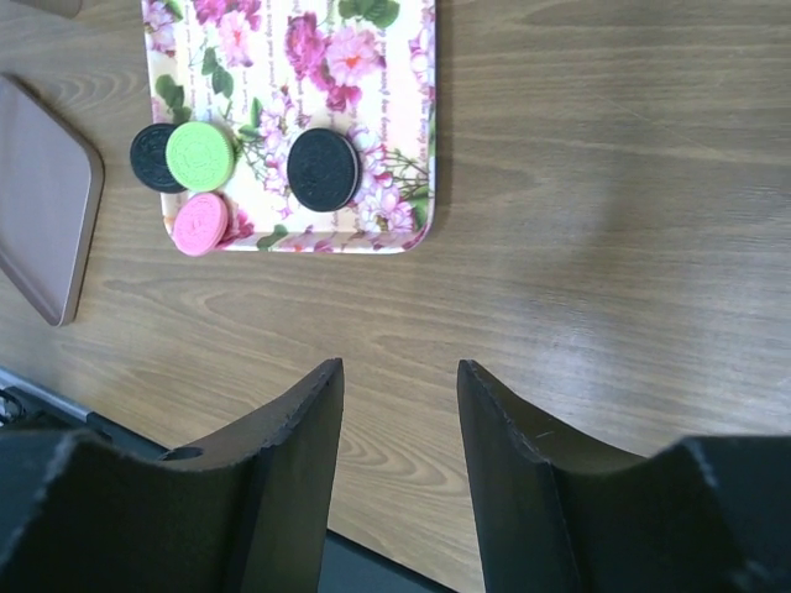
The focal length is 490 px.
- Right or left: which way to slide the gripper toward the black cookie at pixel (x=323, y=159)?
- Left
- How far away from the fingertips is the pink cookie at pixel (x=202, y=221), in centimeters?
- Approximately 22.7 cm
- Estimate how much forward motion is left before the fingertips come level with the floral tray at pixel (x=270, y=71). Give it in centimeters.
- Approximately 20.8 cm
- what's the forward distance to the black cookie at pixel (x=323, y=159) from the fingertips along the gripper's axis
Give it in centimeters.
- Approximately 14.7 cm
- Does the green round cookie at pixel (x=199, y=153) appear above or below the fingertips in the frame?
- Above
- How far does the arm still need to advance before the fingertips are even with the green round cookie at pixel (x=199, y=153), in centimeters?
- Approximately 18.8 cm
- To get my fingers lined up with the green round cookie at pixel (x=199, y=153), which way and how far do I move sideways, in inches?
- 5.1 in left
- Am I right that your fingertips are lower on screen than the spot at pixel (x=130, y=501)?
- No
